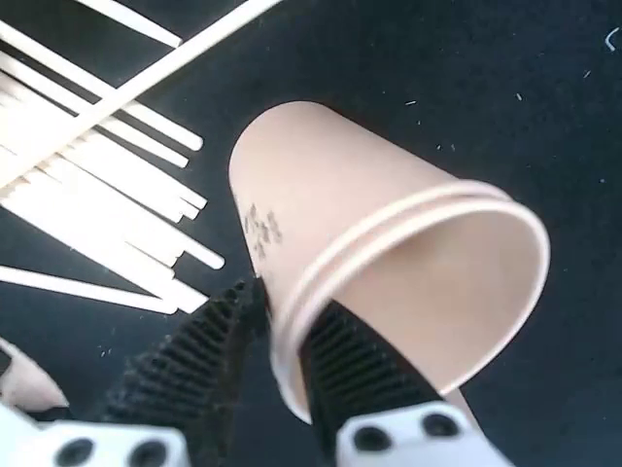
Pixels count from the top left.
Distance (the surface at (532, 17), the surface at (262, 434)) (centimetres)	24.4
the surface at (301, 30) observed depth (centimetres)	16.2
the surface at (532, 17) z-depth (centimetres)	16.1
distance from camera to the surface at (185, 170) (centimetres)	18.5
the surface at (152, 332) camera distance (centimetres)	22.3
3D dist the surface at (335, 28) to the surface at (359, 43) (centimetres)	1.0
estimated depth of the surface at (359, 43) (centimetres)	16.4
